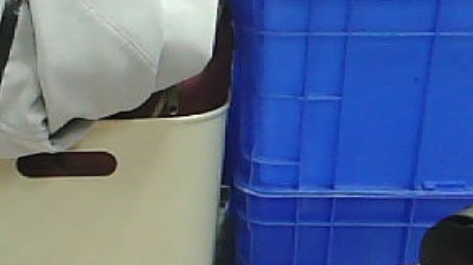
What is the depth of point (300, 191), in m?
0.64
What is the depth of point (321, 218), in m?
0.66
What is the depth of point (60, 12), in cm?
48.6
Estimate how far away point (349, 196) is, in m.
0.64
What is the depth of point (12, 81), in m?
0.49
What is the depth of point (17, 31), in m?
0.49
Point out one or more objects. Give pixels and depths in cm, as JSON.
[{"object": "cream plastic basket", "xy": [101, 241], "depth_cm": 64.9}, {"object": "dark red garment", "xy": [208, 94], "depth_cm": 63.8}]
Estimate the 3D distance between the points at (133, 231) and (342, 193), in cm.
17.2
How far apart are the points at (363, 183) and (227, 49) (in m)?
0.15
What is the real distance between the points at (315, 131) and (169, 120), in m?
0.12
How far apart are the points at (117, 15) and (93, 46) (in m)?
0.03
